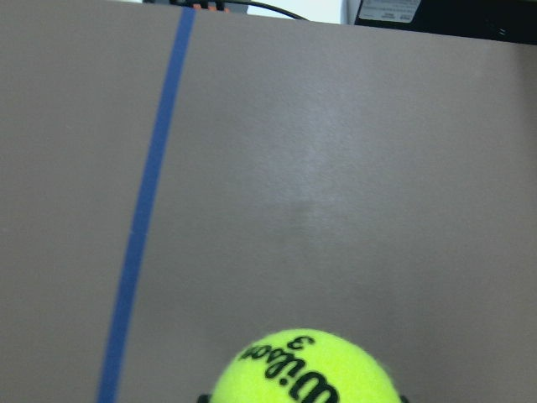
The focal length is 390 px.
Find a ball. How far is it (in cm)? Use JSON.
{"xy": [303, 365], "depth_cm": 12.7}
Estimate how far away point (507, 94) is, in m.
0.271
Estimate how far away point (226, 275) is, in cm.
22.9
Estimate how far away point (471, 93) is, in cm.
27.1
